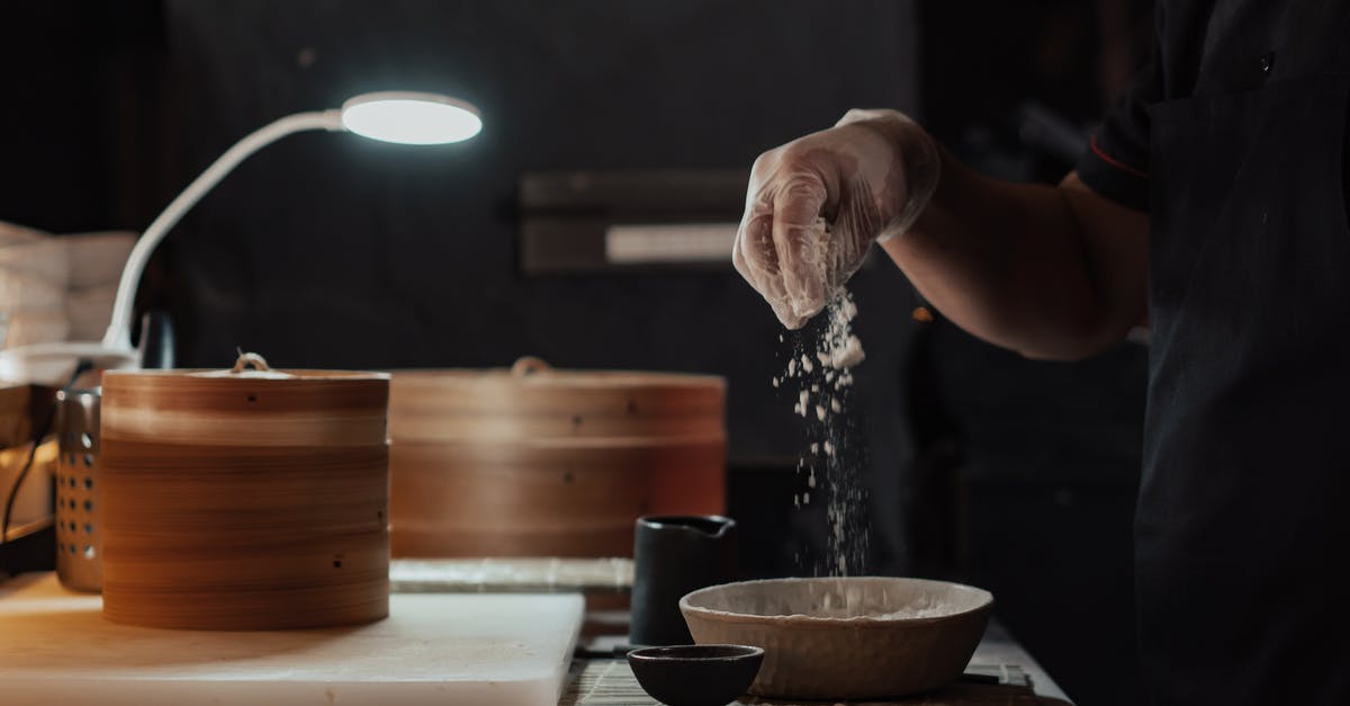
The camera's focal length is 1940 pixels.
Prompt: How long is the perforated metal container at its longest point? Round it.
Response: 13 centimetres

Prompt: Quick question, how long is the ceramic bowl at (845, 632)? Round it.
Response: 15 centimetres

Prompt: length the dark gray pitcher please
Round it.
Response: 9 centimetres

Prompt: What is the maximum extent of the bamboo steamer basket at (548, 458)? Round it.
Response: 23 centimetres

Prompt: camera to the perforated metal container distance pls
Round it.
Response: 125 centimetres

Prompt: Who's farther from the camera here, the dark gray pitcher or the bamboo steamer basket at (548, 458)?
Response: the bamboo steamer basket

